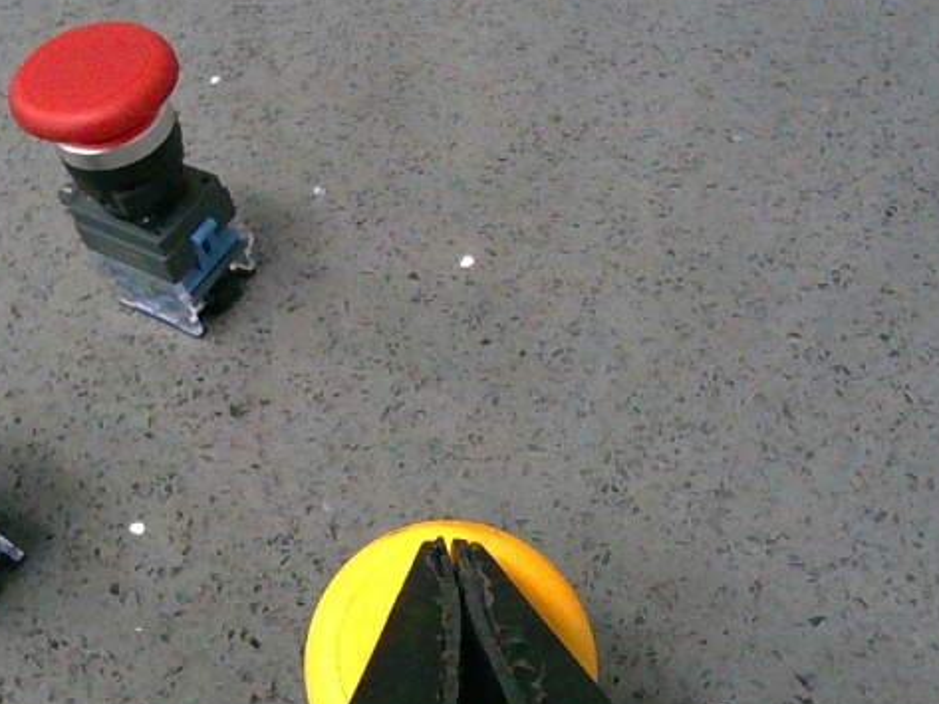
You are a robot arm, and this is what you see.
<question>If a point cloud filter discards everything nearer than a cutoff distance, which of the yellow cap located at <354, 607> or the red-capped button located at <90, 88> could survive while the other is cut?</question>
<answer>the red-capped button</answer>
<question>Which edge of the image, left or right, should be trimmed inward to remove the yellow cap located at <354, 607> while keeping the red-capped button located at <90, 88>?</question>
<answer>right</answer>
<question>With pixel x growing to the right, is the x of the yellow cap located at <354, 607> minus the x of the red-capped button located at <90, 88> negative or positive?</question>
<answer>positive</answer>
